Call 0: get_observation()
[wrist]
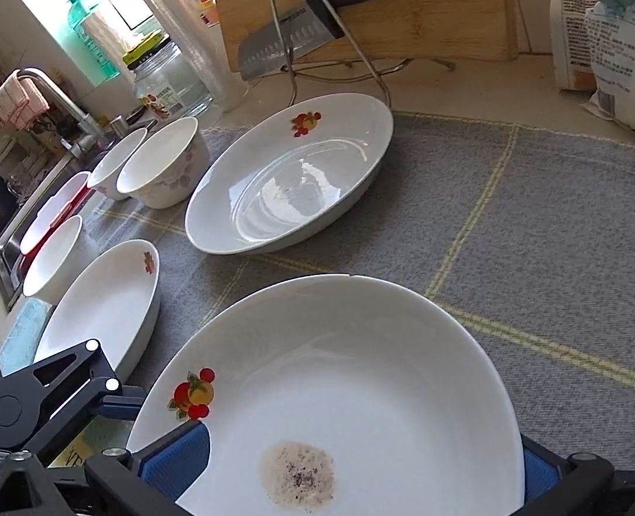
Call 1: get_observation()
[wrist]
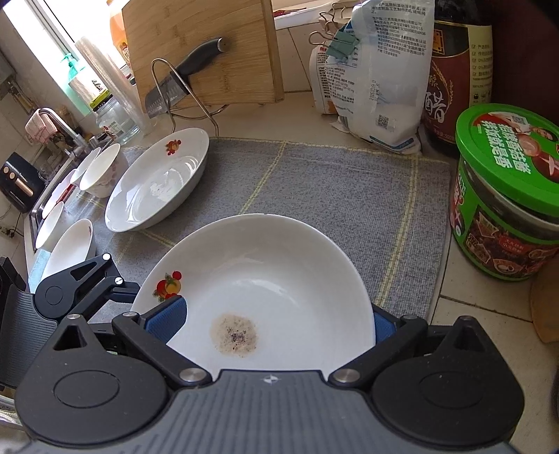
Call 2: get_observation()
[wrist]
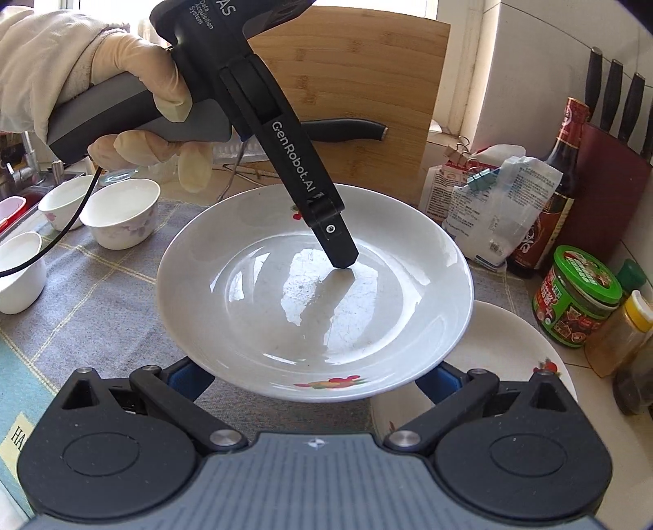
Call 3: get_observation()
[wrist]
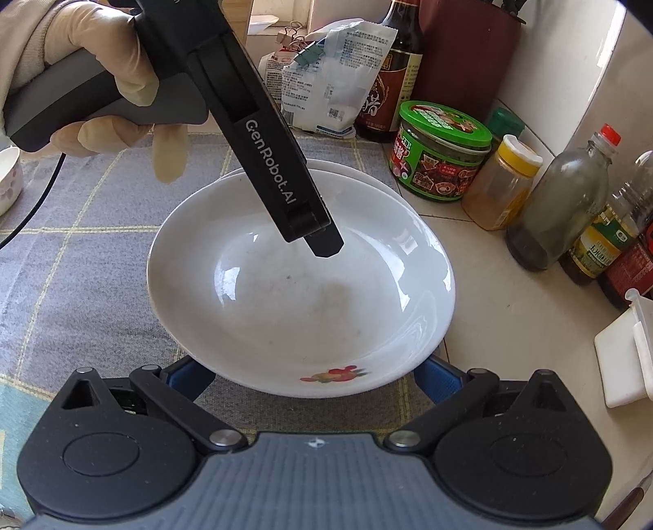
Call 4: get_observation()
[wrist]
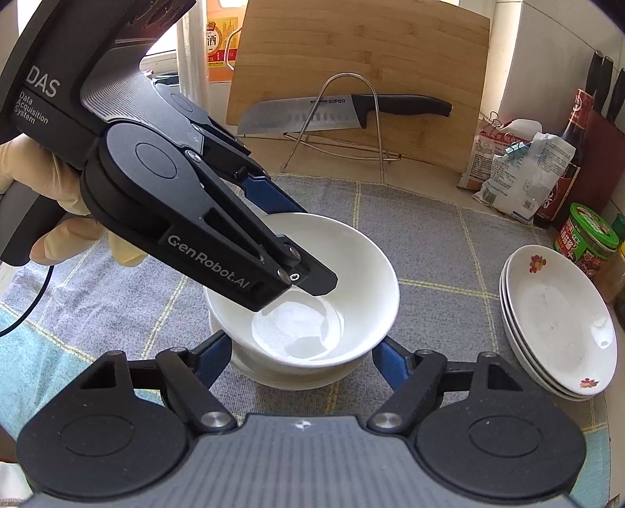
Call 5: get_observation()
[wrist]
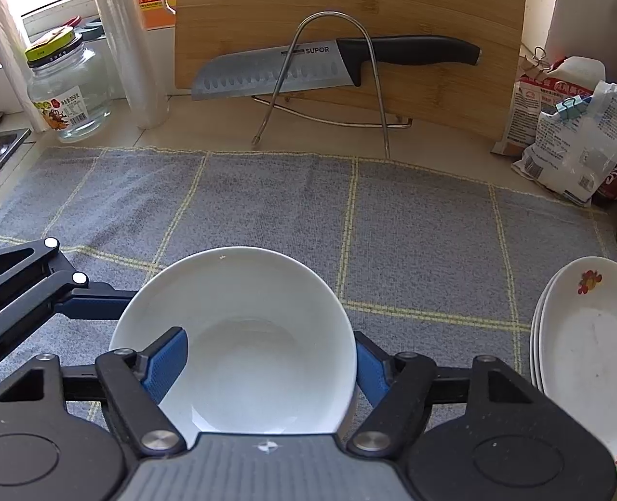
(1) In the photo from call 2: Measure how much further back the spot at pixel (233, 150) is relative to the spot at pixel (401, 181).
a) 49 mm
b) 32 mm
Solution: a
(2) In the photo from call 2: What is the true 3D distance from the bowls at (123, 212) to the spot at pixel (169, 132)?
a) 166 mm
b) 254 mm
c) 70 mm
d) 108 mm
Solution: b
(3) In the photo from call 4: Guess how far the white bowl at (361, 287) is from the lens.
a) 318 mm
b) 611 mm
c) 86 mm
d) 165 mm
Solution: d
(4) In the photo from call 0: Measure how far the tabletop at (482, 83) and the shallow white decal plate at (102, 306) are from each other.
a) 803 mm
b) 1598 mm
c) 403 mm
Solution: c
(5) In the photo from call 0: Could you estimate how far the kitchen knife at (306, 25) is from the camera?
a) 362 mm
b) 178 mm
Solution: a
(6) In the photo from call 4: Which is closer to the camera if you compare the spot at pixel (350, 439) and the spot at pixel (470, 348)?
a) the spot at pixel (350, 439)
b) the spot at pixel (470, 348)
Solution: a
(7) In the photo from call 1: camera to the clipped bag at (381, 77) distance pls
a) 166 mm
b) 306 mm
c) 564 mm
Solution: a
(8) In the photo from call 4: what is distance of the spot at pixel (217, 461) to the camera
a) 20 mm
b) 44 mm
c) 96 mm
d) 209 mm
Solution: b
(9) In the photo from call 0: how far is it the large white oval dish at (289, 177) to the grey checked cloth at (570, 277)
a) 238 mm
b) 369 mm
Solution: a
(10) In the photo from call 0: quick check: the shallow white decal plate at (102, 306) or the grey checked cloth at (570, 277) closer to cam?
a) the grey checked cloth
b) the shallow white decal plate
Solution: a
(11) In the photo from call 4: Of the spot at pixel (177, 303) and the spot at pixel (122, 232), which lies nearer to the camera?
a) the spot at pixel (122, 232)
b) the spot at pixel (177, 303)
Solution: a
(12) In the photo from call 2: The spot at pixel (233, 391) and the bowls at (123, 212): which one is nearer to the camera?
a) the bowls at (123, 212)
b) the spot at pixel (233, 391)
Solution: b
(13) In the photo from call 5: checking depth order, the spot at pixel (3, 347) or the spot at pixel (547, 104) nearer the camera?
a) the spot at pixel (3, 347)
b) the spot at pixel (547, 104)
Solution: a
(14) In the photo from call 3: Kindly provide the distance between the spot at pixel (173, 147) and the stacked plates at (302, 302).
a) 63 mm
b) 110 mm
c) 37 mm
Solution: b
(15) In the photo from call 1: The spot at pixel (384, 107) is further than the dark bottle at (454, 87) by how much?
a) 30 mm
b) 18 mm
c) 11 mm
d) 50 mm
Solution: d
